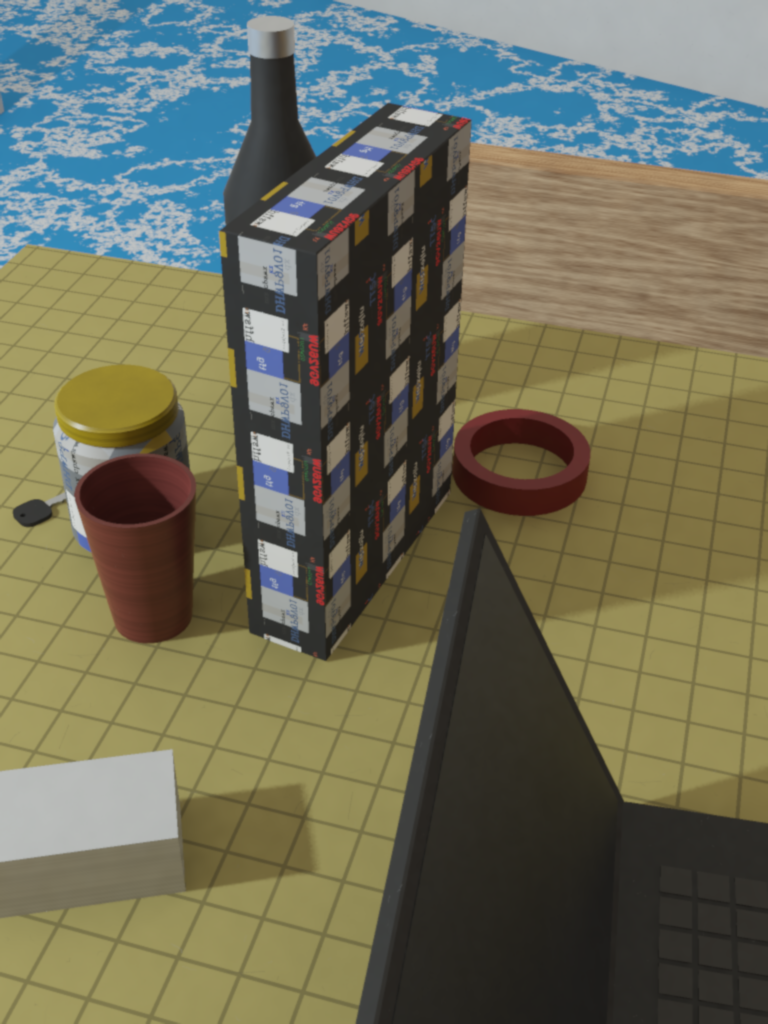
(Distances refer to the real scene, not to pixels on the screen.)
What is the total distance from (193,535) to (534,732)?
27.7 cm

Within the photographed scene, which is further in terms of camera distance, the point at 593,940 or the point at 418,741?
the point at 593,940

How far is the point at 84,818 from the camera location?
2.089 feet

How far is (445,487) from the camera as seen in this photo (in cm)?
90.5

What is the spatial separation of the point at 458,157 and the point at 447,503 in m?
0.263

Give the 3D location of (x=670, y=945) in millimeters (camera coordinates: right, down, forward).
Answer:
(141, 213, 622)

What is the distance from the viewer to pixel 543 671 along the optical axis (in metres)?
0.614

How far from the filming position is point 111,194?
9.066 ft

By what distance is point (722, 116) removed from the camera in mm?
3151

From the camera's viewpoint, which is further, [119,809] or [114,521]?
[114,521]

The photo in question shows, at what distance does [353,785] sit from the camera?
2.338 feet

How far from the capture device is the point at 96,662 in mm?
784

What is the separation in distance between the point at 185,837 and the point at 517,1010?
25.1cm

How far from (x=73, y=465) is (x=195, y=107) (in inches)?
100.51

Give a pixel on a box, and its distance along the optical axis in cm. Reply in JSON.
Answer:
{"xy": [345, 367], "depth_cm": 68.1}

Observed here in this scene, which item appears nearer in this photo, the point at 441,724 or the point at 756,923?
the point at 441,724

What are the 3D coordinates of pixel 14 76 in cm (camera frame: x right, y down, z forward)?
(-96.4, -113.6, 330.2)

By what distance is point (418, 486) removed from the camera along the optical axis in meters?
0.850
